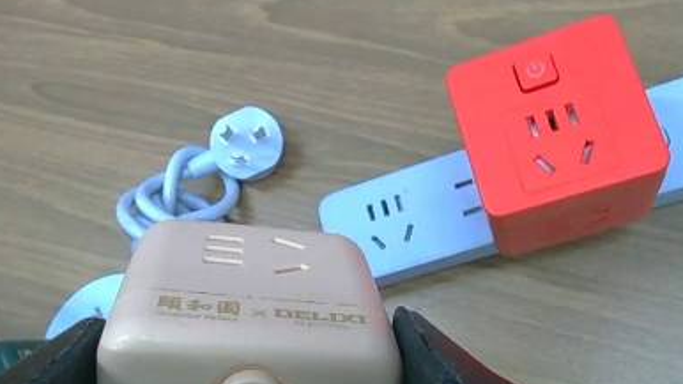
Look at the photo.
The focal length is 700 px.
Q: the red cube socket located at (568, 154) broader than 100mm
Write 1 for yes and 0 for no.
A: 0
